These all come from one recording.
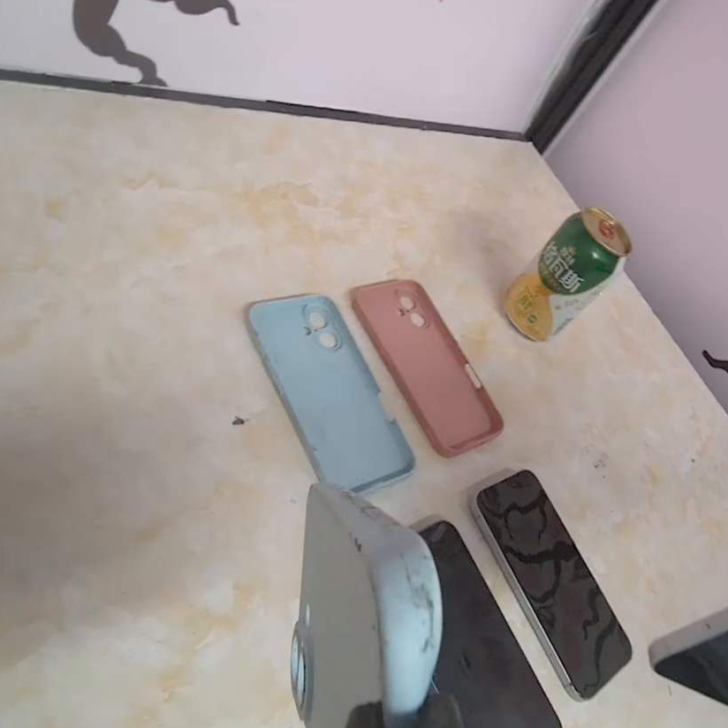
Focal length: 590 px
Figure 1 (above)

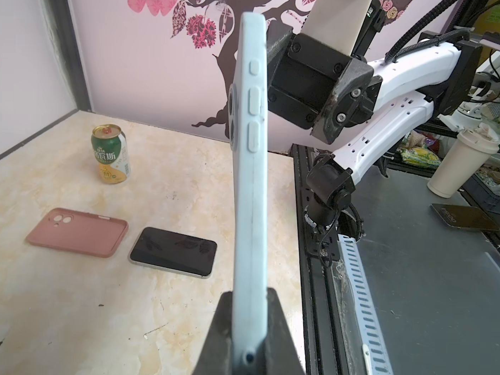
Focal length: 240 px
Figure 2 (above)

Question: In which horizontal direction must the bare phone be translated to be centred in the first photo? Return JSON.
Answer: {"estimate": "left"}

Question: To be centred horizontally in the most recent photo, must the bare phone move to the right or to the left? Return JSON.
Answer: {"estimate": "right"}

